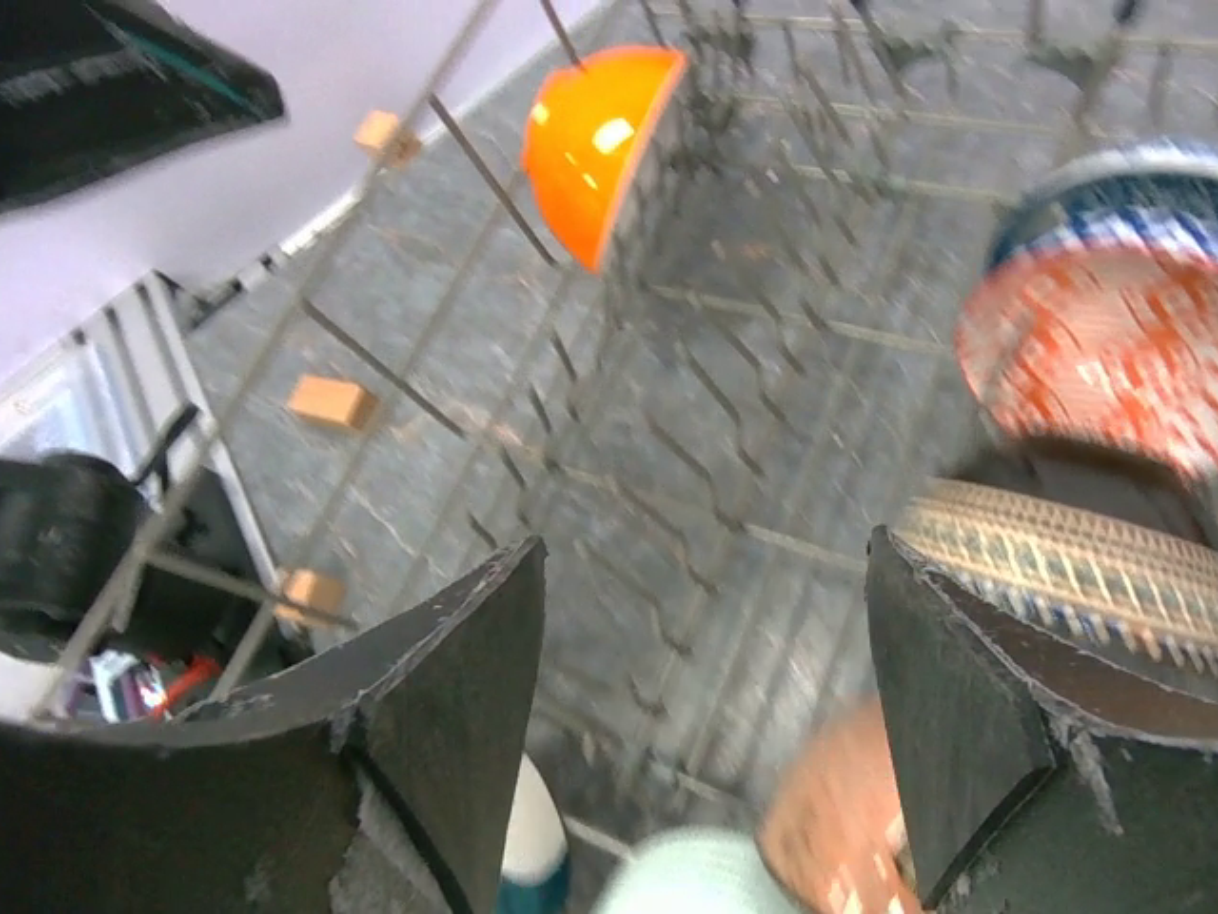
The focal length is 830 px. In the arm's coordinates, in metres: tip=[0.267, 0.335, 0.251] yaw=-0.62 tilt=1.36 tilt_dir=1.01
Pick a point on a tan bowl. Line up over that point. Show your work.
Tan bowl: pixel (832, 836)
Where the gripper would land: (860, 739)
Error right in the picture: about 0.006 m (as if seen from straight overhead; perspective puts the point's pixel left of the landing spot)
Error up in the picture: about -0.043 m
Picture right, in the arm's axes = (cos(yaw), sin(yaw)) = (cos(-0.62), sin(-0.62)) = (0.814, -0.581)
Picture up, in the arm's axes = (-sin(yaw), cos(yaw)) = (0.581, 0.814)
Move = error right * picture right + error up * picture up = 0.006 * (0.814, -0.581) + (-0.043) * (0.581, 0.814) = (-0.020, -0.038) m
New position = tip + move = (0.267, 0.335) + (-0.020, -0.038) = (0.247, 0.297) m
Length of the move = sqrt((-0.020)^2 + (-0.038)^2) = 0.043 m
Already lined up (within 0.02 m)? 0.043 >= 0.02, so no
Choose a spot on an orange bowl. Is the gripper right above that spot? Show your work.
Orange bowl: pixel (602, 96)
Where the gripper would land: (860, 739)
Error right in the picture: about -0.081 m
Error up in the picture: about 0.265 m
Picture right, in the arm's axes = (cos(yaw), sin(yaw)) = (cos(-0.62), sin(-0.62)) = (0.814, -0.581)
Picture up, in the arm's axes = (-sin(yaw), cos(yaw)) = (0.581, 0.814)
Move = error right * picture right + error up * picture up = -0.081 * (0.814, -0.581) + 0.265 * (0.581, 0.814) = (0.088, 0.263) m
New position = tip + move = (0.267, 0.335) + (0.088, 0.263) = (0.355, 0.598) m
Length of the move = sqrt(0.088^2 + 0.263^2) = 0.277 m
Lined up (within 0.02 m)? 0.277 >= 0.02, so no
